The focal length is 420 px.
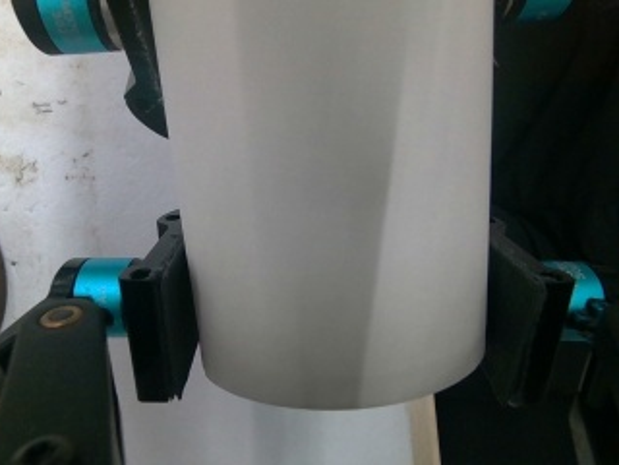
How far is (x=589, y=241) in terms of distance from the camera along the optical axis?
0.336 meters

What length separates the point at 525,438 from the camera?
371 millimetres

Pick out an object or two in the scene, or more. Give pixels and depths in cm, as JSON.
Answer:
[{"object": "cup", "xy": [333, 194], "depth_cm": 6.6}]

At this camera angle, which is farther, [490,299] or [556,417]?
[556,417]

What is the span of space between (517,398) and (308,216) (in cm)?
5.2

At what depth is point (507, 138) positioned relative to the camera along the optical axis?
347 millimetres

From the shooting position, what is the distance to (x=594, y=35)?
0.334m

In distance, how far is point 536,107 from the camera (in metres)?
0.341

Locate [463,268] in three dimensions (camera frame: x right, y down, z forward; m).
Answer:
(0.027, 0.006, 0.076)

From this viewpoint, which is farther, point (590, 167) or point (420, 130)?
point (590, 167)

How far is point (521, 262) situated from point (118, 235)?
0.170 m

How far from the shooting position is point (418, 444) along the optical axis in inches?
8.05

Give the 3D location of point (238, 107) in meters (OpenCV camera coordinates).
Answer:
(-0.011, -0.019, 0.064)

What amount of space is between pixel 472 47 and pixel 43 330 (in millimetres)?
81

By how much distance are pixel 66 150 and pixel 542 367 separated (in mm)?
203

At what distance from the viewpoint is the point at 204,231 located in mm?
74

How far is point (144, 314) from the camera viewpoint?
0.234 feet

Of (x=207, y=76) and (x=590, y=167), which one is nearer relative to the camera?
(x=207, y=76)
